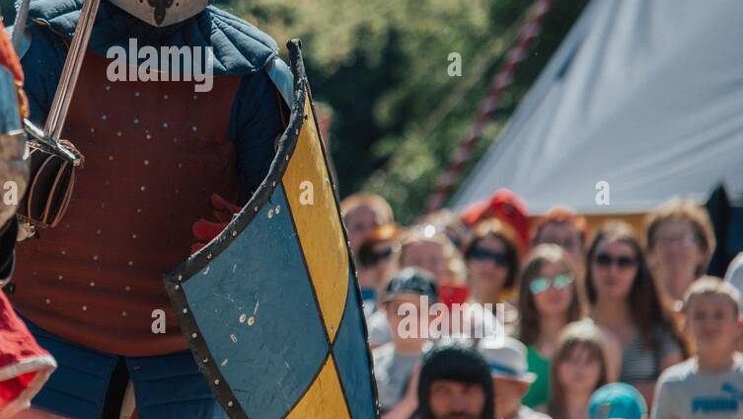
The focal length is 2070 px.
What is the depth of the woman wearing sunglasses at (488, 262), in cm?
781.6
